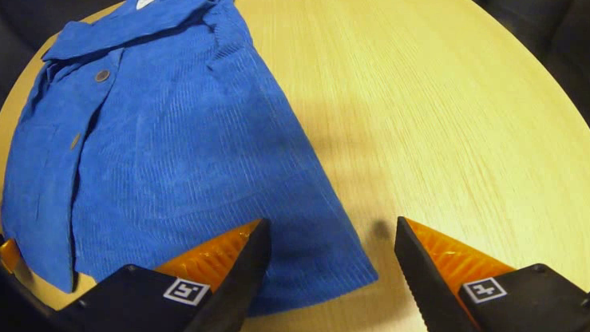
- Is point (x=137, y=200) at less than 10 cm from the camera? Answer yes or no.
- no
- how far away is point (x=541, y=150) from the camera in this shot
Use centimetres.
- approximately 15.6 cm
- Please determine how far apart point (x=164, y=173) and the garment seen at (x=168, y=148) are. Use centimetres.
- approximately 2.5 cm
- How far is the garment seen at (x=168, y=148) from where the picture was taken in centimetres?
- approximately 19.0 cm
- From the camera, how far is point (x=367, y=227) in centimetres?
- approximately 15.6 cm
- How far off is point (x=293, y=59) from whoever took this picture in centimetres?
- approximately 23.6 cm
